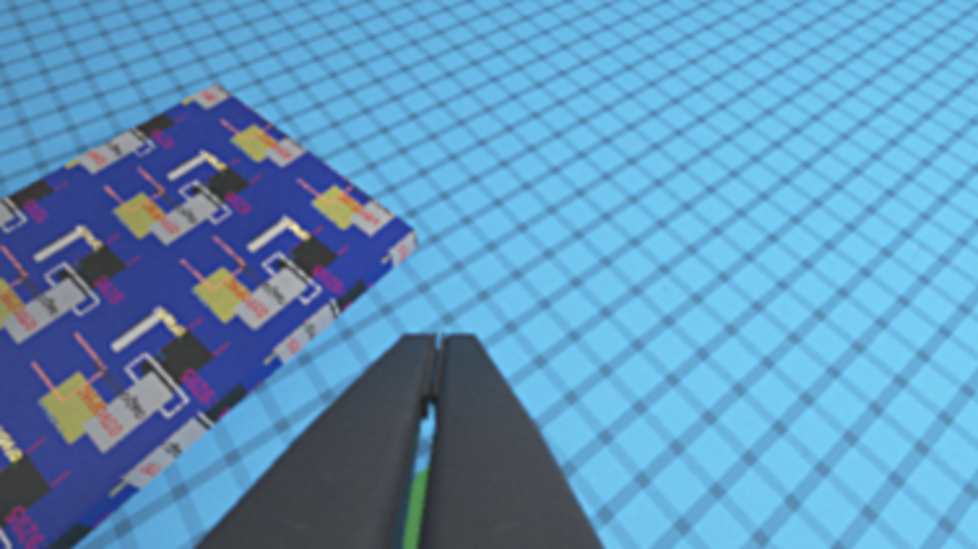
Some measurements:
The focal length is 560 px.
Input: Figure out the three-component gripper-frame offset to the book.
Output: left by 16.3 cm, down by 5.1 cm, forward by 8.9 cm
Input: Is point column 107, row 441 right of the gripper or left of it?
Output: left
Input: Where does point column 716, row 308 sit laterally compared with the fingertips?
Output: right by 12.6 cm
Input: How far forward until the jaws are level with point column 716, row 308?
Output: 13.1 cm
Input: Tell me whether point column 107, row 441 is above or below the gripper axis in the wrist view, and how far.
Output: down by 7.4 cm
